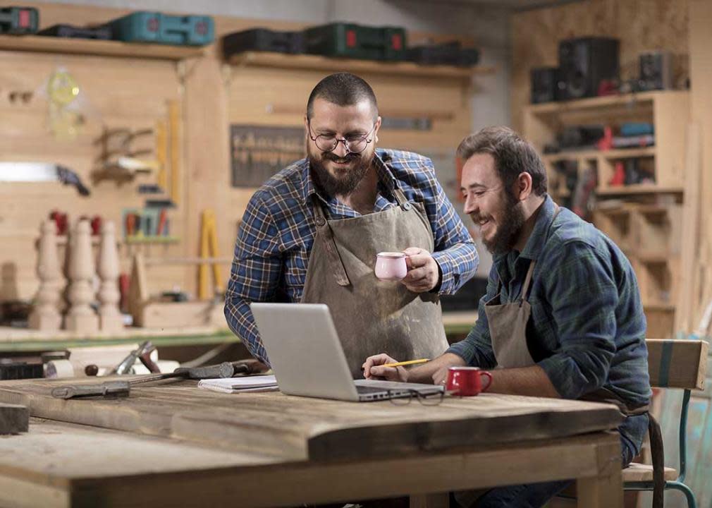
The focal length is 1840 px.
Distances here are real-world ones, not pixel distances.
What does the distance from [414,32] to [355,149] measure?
22.1 ft

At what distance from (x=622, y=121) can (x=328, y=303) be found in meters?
6.34

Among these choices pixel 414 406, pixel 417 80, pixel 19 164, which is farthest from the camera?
pixel 417 80

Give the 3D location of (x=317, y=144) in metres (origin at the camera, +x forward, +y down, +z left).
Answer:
(5.33, -0.32, 0.11)

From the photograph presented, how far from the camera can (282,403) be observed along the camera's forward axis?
13.7 ft

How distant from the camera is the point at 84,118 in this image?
10.2m

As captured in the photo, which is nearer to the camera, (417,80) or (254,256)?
(254,256)

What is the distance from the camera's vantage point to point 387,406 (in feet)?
13.1

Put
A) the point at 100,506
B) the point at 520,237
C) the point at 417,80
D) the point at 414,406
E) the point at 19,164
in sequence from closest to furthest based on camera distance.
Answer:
1. the point at 100,506
2. the point at 414,406
3. the point at 520,237
4. the point at 19,164
5. the point at 417,80

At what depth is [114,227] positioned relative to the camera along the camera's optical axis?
990 cm

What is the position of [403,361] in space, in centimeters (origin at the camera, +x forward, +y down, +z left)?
(549, 32, -14)

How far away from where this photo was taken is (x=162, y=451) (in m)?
3.75

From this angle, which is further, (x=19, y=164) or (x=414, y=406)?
(x=19, y=164)

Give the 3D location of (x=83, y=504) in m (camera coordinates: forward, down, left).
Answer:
(3.29, 0.45, 0.49)

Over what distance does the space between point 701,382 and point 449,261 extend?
864mm

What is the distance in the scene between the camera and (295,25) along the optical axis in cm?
1123

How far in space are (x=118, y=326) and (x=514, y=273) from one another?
15.8 ft

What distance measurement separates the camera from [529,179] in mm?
4725

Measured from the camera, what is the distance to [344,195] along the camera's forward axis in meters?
5.64

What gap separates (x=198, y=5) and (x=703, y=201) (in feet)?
10.3

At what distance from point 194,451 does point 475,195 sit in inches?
51.8

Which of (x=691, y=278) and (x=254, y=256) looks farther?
(x=691, y=278)

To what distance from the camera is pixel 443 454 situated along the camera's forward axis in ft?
12.3
